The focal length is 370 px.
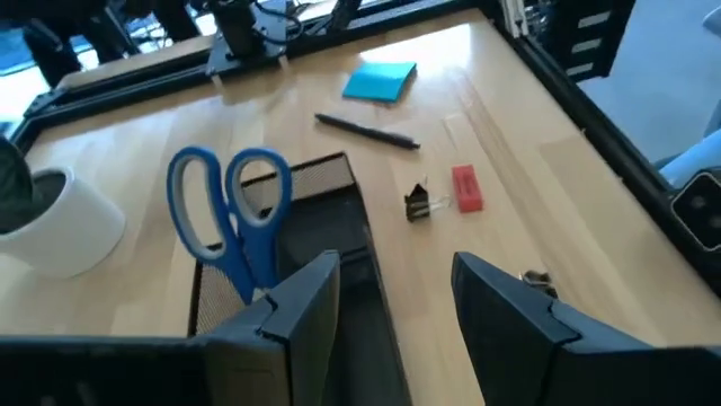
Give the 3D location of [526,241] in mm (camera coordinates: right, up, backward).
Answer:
(133, -28, -297)

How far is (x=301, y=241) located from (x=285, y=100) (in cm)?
23.5

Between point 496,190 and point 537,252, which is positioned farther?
point 496,190

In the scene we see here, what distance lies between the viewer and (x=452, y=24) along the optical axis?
522 mm

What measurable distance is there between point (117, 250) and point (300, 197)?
20.5 centimetres

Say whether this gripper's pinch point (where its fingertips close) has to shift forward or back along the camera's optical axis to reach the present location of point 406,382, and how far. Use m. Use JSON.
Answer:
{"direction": "forward", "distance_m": 0.134}

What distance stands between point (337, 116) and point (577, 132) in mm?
260

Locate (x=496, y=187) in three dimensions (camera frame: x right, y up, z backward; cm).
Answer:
(12.2, 1.8, -33.5)

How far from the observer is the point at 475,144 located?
0.373m

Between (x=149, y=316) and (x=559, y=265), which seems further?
(x=149, y=316)

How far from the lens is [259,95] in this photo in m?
0.512

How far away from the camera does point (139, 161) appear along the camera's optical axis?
18.74 inches

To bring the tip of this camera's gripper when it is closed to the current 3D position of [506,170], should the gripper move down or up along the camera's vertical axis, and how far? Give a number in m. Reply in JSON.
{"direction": "up", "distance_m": 0.053}

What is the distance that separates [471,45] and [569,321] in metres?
0.488

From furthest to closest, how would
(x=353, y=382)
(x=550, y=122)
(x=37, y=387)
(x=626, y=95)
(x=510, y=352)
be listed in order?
(x=626, y=95)
(x=550, y=122)
(x=353, y=382)
(x=510, y=352)
(x=37, y=387)

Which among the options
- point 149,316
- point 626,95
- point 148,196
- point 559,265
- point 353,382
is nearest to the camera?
point 353,382

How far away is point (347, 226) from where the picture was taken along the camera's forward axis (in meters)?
0.343

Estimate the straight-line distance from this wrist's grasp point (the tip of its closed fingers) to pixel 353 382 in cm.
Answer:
16.8

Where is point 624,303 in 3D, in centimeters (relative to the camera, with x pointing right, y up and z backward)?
(18.2, -6.8, -25.2)

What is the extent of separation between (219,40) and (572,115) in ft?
1.745

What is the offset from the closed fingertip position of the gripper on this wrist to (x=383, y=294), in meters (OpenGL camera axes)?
(0.006, -0.050, -0.177)

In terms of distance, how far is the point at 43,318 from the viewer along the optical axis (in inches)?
13.75

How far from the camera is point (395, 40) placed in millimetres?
526

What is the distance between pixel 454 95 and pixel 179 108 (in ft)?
1.293

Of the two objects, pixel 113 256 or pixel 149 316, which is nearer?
pixel 149 316

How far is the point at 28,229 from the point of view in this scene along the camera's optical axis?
32.3 centimetres

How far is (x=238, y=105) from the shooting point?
19.99 inches
